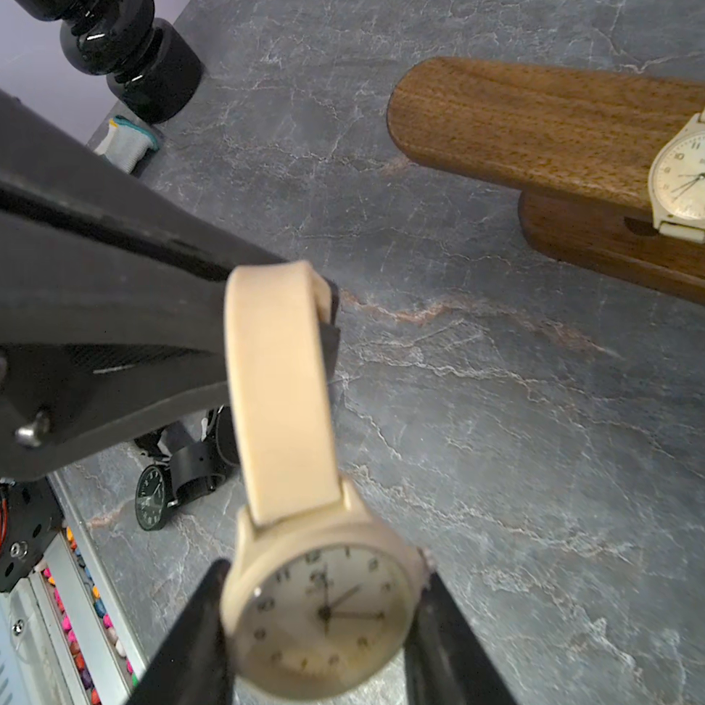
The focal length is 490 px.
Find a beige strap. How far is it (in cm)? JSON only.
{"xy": [275, 297], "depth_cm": 7.7}
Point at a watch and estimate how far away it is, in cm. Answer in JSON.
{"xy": [323, 584], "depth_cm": 7.3}
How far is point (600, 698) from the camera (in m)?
0.199
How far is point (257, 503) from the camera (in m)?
0.074
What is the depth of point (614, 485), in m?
0.222
